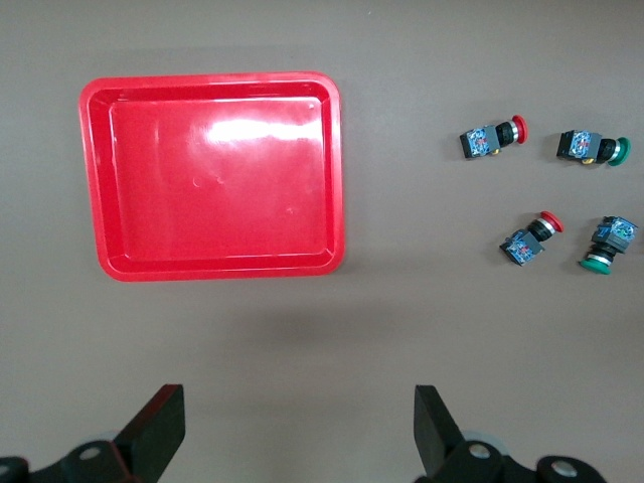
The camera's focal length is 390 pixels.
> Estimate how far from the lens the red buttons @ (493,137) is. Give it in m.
0.505 metres
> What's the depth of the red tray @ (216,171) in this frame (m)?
0.532 metres
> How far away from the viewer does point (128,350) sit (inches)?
22.5 inches
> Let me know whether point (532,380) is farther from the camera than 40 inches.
no
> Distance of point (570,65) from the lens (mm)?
520 millimetres
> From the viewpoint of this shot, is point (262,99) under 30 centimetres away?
no
